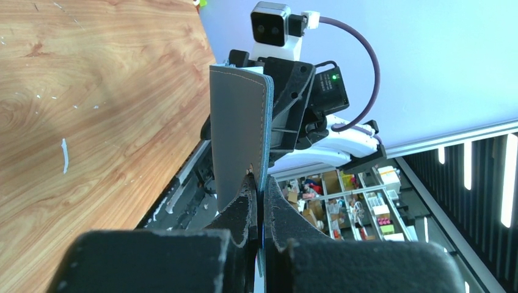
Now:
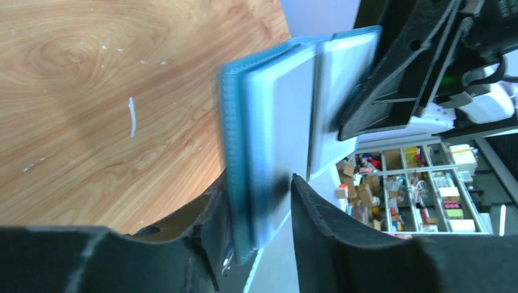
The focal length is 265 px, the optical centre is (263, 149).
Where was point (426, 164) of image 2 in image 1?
[361, 186]
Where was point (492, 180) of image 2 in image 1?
[414, 196]
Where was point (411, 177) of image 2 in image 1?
[349, 199]
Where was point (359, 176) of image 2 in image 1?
[303, 201]
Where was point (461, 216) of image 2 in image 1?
[392, 231]
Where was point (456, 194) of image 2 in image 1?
[387, 211]
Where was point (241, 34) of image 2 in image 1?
[172, 78]
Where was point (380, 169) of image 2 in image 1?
[322, 194]
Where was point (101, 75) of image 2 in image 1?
[35, 120]
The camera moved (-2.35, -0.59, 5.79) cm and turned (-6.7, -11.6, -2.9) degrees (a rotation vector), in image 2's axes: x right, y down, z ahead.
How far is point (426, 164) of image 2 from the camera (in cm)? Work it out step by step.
In image 1: (361, 186)
Lens distortion: small
Corrected for the turn = (361, 186) rotated by (6.7, 11.6, 2.9) degrees = (425, 164)
Disparity in x = 425 - 426 = -1 px, too small to triangulate
Depth by eye ~ 461.0 cm
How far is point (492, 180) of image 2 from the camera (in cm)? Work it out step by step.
In image 1: (414, 196)
Lens distortion: small
Corrected for the turn = (414, 196) rotated by (6.7, 11.6, 2.9) degrees = (490, 179)
Disparity in x = 490 - 492 = -2 px, too small to triangulate
Depth by eye ~ 406.4 cm
